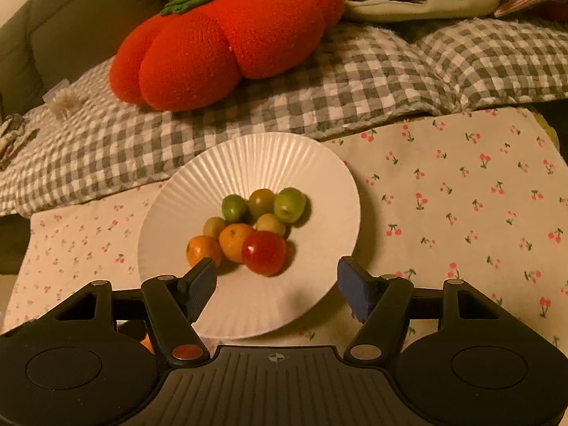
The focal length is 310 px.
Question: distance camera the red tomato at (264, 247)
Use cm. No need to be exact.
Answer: 24

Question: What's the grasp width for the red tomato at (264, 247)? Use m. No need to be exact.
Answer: 0.04

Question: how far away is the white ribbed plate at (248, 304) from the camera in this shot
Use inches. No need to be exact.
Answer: 9

